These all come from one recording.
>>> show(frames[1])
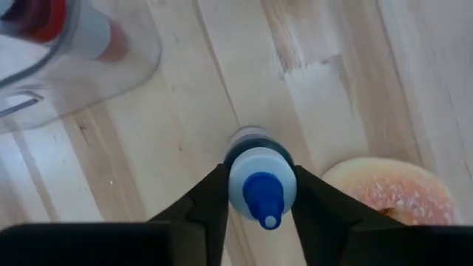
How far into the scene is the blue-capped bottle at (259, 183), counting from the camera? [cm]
8.3cm
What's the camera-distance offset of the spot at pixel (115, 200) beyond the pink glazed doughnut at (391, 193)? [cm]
4.4cm
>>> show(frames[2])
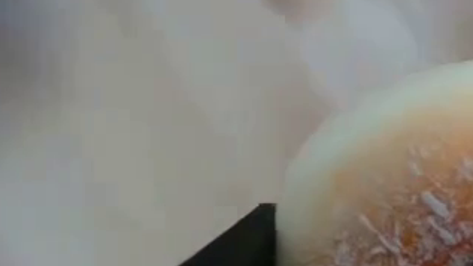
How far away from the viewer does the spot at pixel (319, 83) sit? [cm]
17.2cm
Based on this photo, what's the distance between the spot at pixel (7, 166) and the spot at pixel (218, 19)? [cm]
9.5cm
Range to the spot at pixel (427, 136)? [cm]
7.6cm
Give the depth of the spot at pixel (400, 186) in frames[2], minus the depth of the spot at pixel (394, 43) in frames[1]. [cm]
-9.7cm
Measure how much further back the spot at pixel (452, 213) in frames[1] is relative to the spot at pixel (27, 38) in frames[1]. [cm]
3.7cm
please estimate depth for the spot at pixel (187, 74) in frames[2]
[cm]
18.0cm
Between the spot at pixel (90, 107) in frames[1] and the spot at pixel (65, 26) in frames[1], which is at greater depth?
the spot at pixel (90, 107) in frames[1]
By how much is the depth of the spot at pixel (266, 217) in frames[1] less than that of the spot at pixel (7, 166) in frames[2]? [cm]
12.1cm
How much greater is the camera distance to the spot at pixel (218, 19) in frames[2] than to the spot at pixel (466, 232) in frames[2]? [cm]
10.5cm
